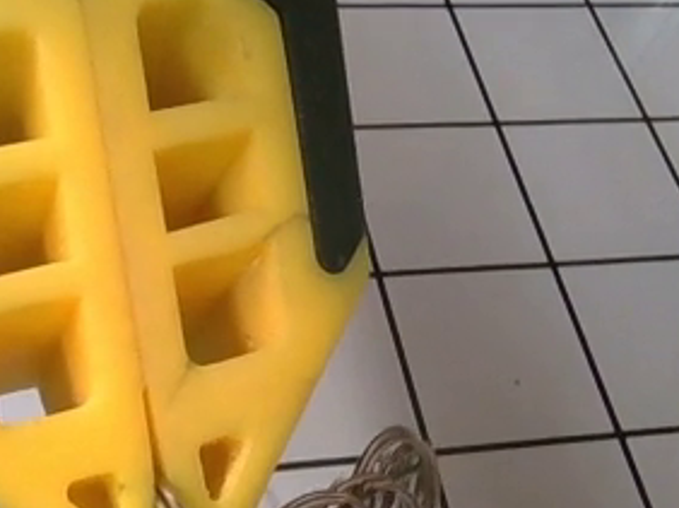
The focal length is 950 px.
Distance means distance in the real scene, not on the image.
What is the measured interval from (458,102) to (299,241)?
51.2 centimetres

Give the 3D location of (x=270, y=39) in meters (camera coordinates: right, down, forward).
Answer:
(-0.007, -0.021, 0.096)

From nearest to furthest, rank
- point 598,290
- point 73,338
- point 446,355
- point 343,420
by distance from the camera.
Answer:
point 73,338
point 343,420
point 446,355
point 598,290

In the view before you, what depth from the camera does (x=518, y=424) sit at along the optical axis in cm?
47.8

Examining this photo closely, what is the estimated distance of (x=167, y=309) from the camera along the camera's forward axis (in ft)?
0.29

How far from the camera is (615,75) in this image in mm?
645

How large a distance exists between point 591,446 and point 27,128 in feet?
1.42

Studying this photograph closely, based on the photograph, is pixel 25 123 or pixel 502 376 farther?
pixel 502 376

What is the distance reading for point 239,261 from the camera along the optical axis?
0.315 feet

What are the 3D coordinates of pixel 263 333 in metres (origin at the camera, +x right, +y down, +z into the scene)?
(-0.008, 0.008, 0.098)

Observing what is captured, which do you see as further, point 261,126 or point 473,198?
point 473,198

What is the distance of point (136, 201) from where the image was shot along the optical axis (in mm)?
88

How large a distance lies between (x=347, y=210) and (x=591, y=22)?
61.0 cm

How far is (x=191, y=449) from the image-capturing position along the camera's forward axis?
90 millimetres

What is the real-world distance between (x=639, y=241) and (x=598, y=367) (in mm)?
92

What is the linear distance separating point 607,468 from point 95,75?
43.6cm

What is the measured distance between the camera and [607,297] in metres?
0.54

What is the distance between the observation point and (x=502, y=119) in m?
0.60

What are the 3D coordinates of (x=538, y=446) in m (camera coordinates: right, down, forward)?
(0.094, 0.093, 0.475)

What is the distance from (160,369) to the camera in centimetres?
8.9

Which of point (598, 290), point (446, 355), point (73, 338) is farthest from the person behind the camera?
point (598, 290)

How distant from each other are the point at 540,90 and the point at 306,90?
1.781 ft

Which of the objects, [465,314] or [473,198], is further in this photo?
[473,198]
